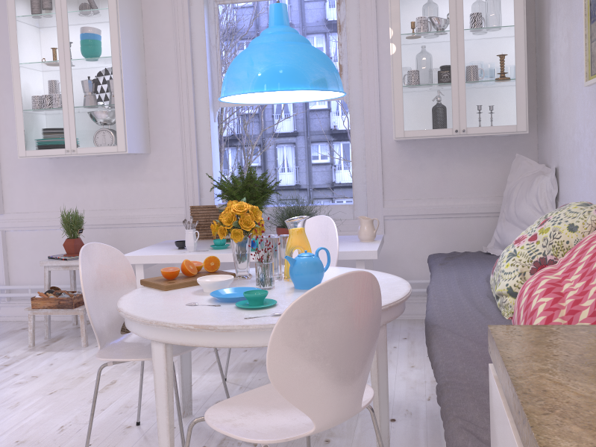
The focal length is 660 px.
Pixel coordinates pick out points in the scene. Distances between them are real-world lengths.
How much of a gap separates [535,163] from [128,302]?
2.80 metres

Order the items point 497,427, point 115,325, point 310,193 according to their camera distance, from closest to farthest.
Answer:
point 497,427 < point 115,325 < point 310,193

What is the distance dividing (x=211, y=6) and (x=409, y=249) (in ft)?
7.50

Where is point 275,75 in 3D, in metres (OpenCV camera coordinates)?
(-0.09, -0.60, 2.65)

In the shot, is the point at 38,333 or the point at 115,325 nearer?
the point at 115,325

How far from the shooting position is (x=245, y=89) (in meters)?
2.69

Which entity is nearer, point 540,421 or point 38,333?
point 540,421

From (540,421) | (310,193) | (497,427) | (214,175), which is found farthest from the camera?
(310,193)

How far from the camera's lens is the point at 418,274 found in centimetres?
463

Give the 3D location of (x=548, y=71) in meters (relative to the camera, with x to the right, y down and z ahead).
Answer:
(1.52, -0.92, 3.97)

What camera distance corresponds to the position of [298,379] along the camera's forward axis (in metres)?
1.64

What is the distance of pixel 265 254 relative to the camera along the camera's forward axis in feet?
8.69

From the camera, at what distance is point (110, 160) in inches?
195

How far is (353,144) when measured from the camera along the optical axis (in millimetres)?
4653

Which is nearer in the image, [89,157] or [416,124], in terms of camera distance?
[416,124]

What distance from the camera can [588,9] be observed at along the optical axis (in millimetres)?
2783

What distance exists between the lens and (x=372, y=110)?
4565 mm

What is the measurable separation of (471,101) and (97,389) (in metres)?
2.78

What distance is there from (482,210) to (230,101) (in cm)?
219

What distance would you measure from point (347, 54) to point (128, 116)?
5.18ft

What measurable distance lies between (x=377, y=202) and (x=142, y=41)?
207 cm

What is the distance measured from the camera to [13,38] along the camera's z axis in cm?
456

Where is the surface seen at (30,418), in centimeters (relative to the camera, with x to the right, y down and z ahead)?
(-124, 90, 310)
